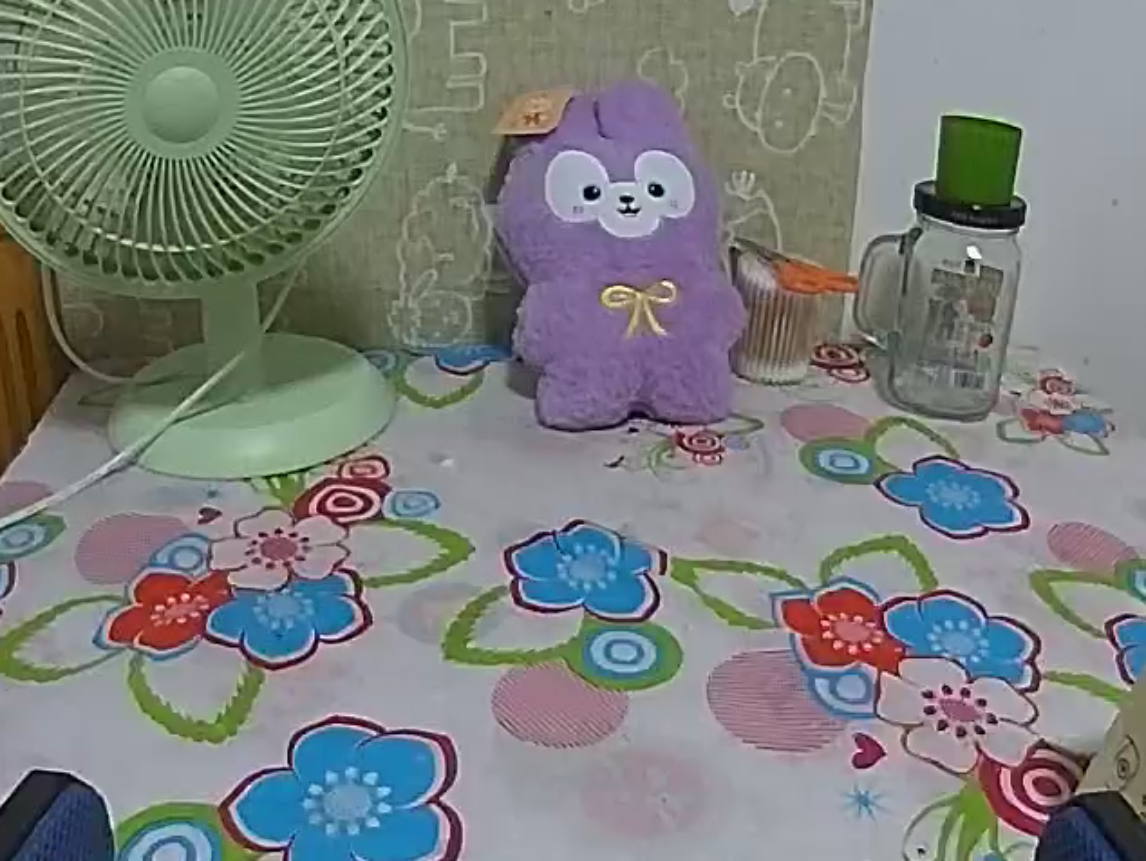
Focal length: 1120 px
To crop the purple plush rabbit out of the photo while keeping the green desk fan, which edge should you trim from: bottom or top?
Bottom.
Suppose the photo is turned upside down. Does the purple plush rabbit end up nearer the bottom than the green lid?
No.
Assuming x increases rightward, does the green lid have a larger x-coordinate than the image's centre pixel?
Yes.
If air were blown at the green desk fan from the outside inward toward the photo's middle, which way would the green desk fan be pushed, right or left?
Right.
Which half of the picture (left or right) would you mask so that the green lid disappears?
Right.
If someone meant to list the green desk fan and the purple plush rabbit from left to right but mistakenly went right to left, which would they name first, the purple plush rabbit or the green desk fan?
The purple plush rabbit.
